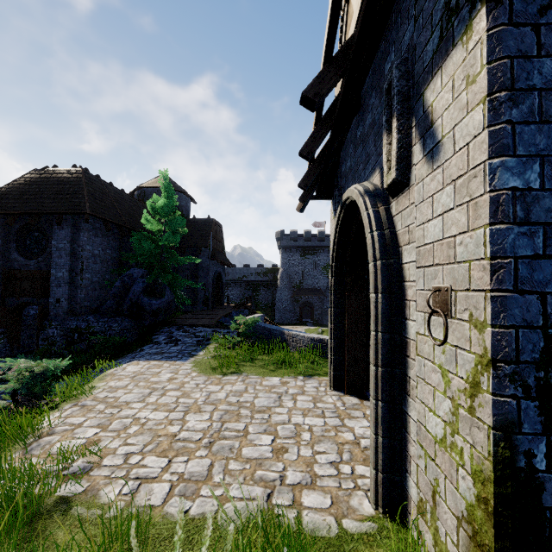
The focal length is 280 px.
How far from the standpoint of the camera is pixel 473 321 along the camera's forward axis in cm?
166

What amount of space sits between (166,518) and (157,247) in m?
17.2

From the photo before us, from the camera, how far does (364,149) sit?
4453mm

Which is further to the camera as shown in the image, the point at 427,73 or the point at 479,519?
the point at 427,73

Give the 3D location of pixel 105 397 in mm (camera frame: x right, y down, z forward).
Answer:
(-3527, 2509, 5715)

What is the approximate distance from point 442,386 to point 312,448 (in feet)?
8.82

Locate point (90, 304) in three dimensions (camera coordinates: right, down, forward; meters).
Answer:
(-10.06, 1.52, 14.94)

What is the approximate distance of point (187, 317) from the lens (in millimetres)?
19172

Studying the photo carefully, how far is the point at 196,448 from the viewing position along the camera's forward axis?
13.0 feet

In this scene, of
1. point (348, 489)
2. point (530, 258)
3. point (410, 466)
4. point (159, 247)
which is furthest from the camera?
point (159, 247)

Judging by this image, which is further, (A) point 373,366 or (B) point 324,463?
(B) point 324,463

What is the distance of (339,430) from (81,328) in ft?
46.7

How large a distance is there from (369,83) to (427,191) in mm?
2966

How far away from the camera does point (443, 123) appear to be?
6.64 feet

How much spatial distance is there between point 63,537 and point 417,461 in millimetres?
3281

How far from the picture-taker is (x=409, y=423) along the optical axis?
2.65m

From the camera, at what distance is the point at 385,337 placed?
9.45 ft

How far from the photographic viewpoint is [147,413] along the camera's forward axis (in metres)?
5.00

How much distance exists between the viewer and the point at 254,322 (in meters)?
11.1

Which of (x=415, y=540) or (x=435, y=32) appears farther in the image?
(x=415, y=540)

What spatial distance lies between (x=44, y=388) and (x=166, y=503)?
17.2 ft

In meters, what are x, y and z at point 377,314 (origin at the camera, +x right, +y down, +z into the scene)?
(1.08, 0.41, 2.94)

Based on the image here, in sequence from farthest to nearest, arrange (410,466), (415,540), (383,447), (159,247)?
(159,247) > (383,447) > (410,466) > (415,540)
